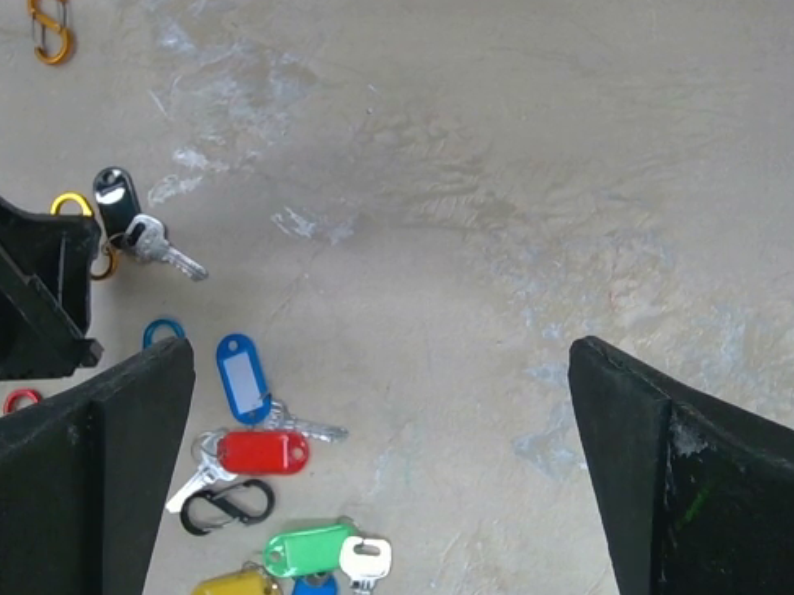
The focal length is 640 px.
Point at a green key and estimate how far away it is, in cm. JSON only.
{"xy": [295, 553], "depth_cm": 31.7}
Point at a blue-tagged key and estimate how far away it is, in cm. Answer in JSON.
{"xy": [240, 372], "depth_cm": 33.7}
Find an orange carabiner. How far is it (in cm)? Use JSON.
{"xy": [59, 26], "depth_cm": 37.4}
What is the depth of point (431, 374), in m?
0.326
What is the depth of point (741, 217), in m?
0.311
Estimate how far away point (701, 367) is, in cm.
30.7
